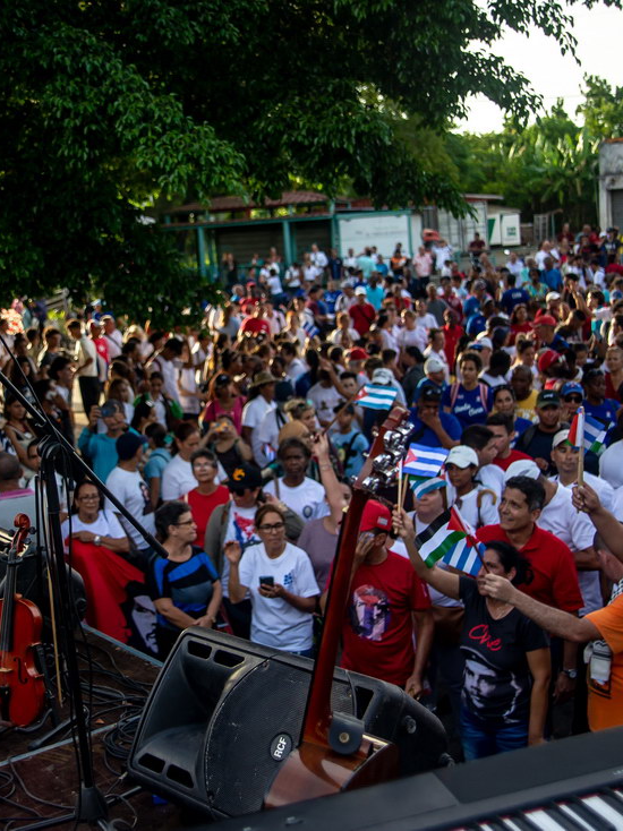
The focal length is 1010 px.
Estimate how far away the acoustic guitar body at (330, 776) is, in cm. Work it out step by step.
Opposite edges: (270, 785), (397, 754)
Physical size ≈ 34.4 cm
Apparent size = √((397 − 270)² + (785 − 754)²) = 131 px
Distance = focal length × physical size / apparent size = 1010 × 34.4 / 131 = 265.2 cm
